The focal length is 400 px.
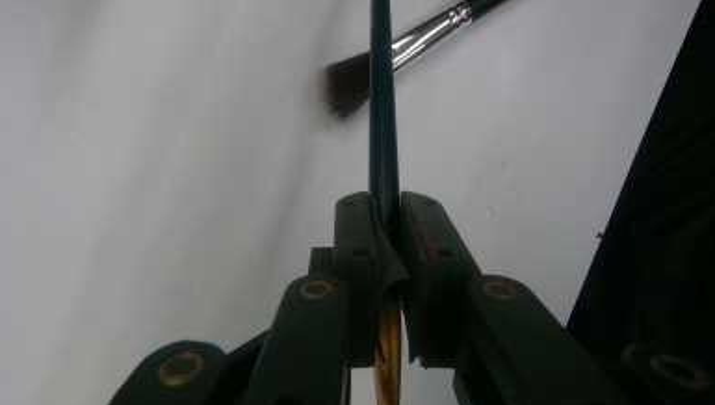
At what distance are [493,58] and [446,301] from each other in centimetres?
15.7

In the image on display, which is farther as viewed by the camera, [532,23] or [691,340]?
[691,340]

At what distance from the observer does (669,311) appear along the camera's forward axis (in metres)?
0.24

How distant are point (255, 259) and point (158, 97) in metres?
0.09

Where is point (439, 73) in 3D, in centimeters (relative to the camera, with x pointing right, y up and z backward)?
(3.9, 6.2, -19.5)

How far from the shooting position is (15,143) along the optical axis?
196 mm

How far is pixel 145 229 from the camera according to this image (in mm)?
198

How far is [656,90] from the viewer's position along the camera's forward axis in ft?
0.65

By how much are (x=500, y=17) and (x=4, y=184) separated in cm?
26.0

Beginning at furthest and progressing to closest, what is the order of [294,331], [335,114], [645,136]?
[645,136], [335,114], [294,331]

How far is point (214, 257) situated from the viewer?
0.653ft

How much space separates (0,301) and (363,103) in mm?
211

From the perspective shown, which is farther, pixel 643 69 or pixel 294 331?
pixel 643 69

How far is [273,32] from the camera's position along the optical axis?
193 mm

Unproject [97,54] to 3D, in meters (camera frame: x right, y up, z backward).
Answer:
(-0.128, 0.073, -0.194)

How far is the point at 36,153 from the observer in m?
0.20

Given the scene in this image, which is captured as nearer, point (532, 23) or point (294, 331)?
point (294, 331)

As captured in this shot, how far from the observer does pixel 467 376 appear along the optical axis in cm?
7.2

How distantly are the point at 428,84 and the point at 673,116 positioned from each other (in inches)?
6.32

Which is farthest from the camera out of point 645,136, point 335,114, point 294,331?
point 645,136

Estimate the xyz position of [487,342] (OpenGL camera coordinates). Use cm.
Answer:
(2.0, -2.2, -6.2)

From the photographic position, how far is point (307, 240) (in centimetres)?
19.9

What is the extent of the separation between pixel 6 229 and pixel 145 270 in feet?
0.25
